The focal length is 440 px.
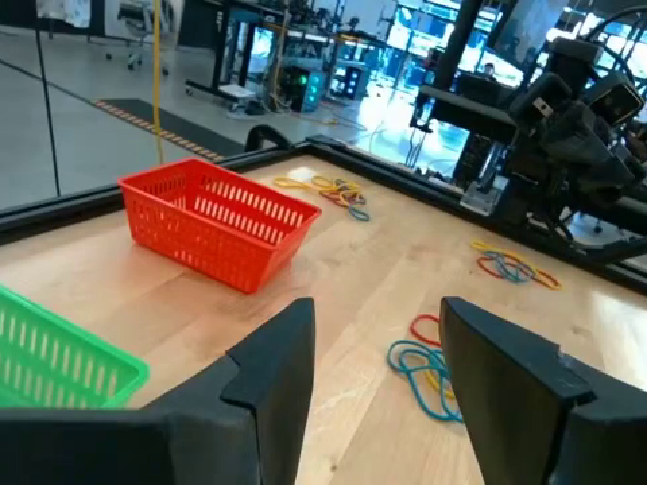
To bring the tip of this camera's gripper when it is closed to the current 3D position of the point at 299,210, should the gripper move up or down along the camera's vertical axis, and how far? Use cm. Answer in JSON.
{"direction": "up", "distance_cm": 5.1}

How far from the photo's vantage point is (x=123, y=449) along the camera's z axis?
0.034 meters

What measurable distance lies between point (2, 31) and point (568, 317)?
5708 mm

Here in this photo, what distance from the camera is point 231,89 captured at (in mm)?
4408

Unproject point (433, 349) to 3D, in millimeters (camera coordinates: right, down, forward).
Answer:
(95, 93, 373)

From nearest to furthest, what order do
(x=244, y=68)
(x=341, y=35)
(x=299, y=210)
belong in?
1. (x=299, y=210)
2. (x=341, y=35)
3. (x=244, y=68)

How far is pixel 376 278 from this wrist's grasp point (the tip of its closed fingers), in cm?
35.3

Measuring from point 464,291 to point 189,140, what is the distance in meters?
3.071

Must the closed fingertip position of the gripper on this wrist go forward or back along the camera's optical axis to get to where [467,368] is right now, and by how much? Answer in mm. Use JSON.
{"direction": "back", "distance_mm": 23}

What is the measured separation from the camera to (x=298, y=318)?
89mm

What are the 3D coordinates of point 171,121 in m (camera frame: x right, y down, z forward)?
(-1.212, -0.963, 3.529)

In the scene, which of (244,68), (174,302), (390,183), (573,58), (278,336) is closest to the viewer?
(278,336)

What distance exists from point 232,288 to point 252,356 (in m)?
0.309

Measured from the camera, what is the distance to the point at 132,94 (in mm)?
3853

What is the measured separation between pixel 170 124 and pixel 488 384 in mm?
3712

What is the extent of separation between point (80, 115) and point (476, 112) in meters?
3.011

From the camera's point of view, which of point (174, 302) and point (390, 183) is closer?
point (174, 302)

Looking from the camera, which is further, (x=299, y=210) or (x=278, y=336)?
(x=299, y=210)

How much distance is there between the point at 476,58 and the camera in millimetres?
1074

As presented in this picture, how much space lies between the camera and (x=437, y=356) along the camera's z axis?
1.203 ft

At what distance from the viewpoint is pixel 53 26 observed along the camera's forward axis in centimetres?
470.8

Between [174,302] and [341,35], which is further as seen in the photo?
[341,35]

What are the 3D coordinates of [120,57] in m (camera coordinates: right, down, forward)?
(-2.278, -2.081, 4.960)

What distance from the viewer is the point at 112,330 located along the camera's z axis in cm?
29.6

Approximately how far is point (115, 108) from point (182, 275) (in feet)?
11.766

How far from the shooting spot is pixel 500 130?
101.1 cm

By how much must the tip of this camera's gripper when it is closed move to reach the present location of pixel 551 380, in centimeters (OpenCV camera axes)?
(2.0, 0.0, -4.6)
